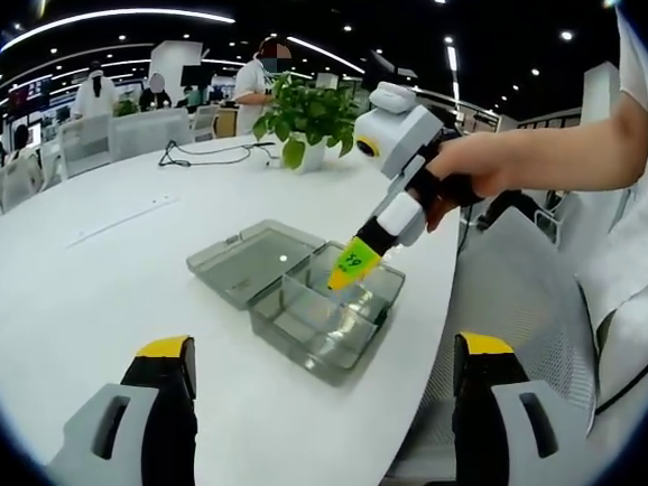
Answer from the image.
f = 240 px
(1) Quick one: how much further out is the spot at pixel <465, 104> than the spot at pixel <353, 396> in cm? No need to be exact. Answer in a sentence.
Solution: The depth of the spot at pixel <465, 104> exceeds that of the spot at pixel <353, 396> by 396 centimeters.
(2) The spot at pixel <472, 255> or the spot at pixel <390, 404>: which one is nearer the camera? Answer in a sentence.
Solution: Checking the spot at pixel <472, 255> against the spot at pixel <390, 404>, the one with less depth is the spot at pixel <390, 404>.
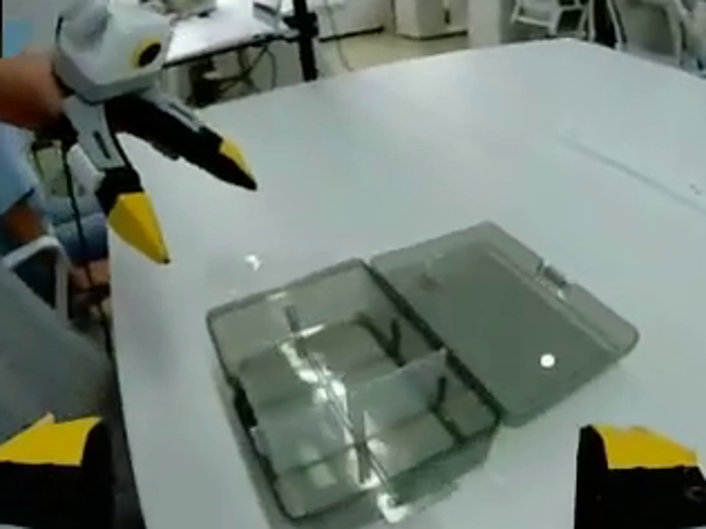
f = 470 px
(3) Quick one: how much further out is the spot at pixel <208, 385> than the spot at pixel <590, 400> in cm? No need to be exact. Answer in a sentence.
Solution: The depth of the spot at pixel <208, 385> exceeds that of the spot at pixel <590, 400> by 4 centimeters.
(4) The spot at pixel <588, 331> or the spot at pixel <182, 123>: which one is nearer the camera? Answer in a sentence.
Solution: Checking the spot at pixel <588, 331> against the spot at pixel <182, 123>, the one with less depth is the spot at pixel <588, 331>.
